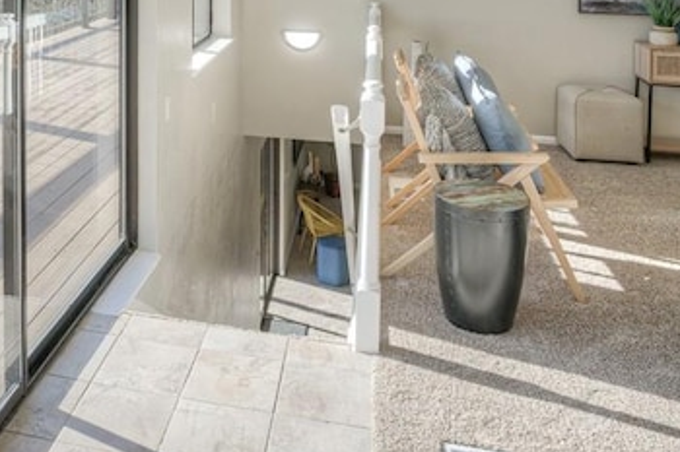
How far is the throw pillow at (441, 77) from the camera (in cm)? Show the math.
Edge pixels: (413, 71), (462, 92)
True size ~ 25.3 cm
Size in pixels = sqrt((462 - 413)**2 + (92 - 71)**2) = 53 px
Focal length ~ 870 px
Distance from the camera = focal length * true size / size in pixels = 870 * 25.3 / 53 = 415.3 cm
